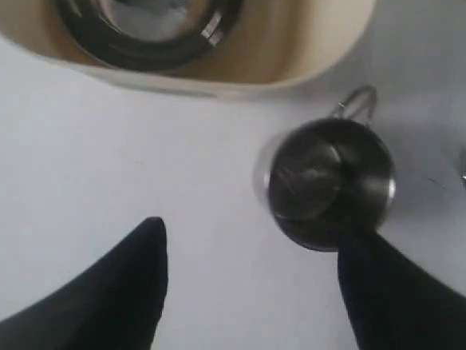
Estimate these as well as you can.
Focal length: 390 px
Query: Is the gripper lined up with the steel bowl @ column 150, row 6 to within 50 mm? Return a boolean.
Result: False
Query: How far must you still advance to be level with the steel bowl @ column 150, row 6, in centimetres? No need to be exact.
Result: 21 cm
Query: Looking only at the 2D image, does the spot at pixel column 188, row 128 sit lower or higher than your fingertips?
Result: Higher
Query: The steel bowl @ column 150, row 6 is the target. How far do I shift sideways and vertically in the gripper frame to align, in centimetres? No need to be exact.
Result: Left by 7 cm, then up by 6 cm
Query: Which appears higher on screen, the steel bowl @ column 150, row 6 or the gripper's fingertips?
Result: The steel bowl @ column 150, row 6
